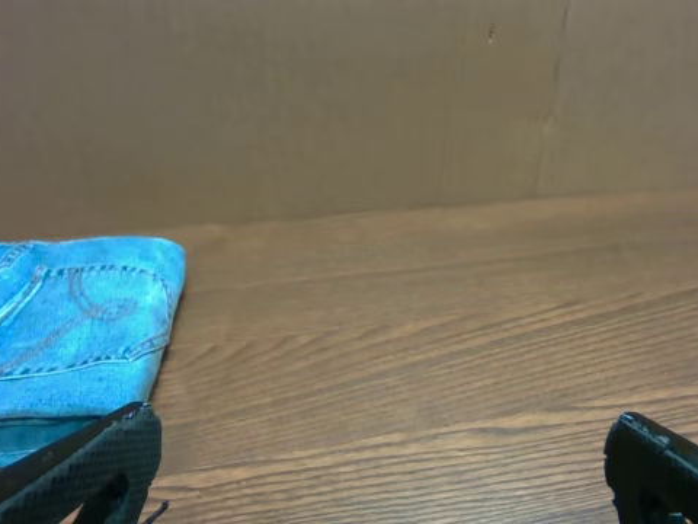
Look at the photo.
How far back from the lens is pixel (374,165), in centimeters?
60.4
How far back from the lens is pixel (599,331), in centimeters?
39.2
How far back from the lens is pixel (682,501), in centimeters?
6.8
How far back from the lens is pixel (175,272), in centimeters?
43.5
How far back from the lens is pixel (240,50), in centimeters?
52.1
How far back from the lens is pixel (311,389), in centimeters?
34.8
